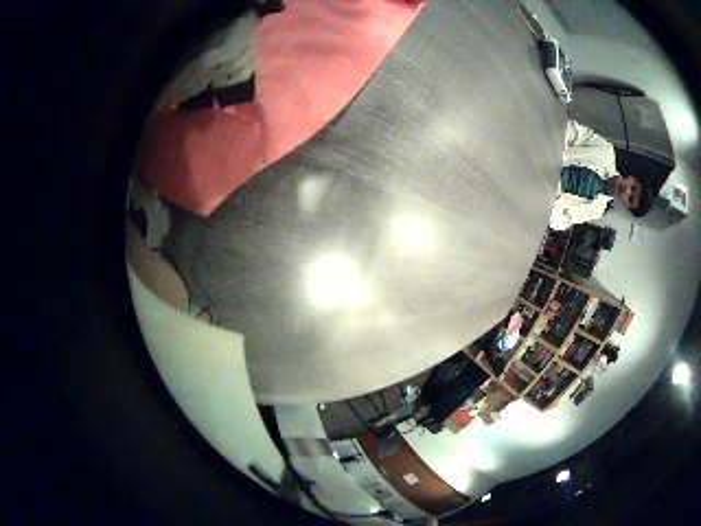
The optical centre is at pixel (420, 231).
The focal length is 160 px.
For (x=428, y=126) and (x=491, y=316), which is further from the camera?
(x=491, y=316)

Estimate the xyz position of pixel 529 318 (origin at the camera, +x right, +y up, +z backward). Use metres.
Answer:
(1.350, -1.083, -1.653)

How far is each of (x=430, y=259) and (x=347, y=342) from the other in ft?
0.42

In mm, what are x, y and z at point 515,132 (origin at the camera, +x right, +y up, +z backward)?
(144, 148, -201)

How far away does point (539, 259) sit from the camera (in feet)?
5.09

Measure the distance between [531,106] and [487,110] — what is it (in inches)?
6.28

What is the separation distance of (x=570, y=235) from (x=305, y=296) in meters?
1.97

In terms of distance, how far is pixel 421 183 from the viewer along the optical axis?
0.14 m

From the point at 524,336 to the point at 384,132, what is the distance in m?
2.31

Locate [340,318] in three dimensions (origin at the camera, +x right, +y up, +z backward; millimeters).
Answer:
(-74, -81, -132)

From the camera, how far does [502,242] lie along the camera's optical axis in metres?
0.26

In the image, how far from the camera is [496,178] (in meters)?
0.20

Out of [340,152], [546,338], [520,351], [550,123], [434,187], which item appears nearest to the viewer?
[340,152]

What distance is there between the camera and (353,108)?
0.09m

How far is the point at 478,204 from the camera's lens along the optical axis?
19.2 cm

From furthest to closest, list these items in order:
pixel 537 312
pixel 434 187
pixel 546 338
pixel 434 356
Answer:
pixel 537 312
pixel 546 338
pixel 434 356
pixel 434 187

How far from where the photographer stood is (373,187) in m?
0.12

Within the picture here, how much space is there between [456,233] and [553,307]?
1.89 m

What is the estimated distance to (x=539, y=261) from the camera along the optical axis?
1.55 meters

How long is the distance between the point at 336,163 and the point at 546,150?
0.42 m

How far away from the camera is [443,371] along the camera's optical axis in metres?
1.53

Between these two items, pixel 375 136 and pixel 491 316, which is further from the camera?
pixel 491 316

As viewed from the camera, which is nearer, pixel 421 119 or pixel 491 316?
pixel 421 119
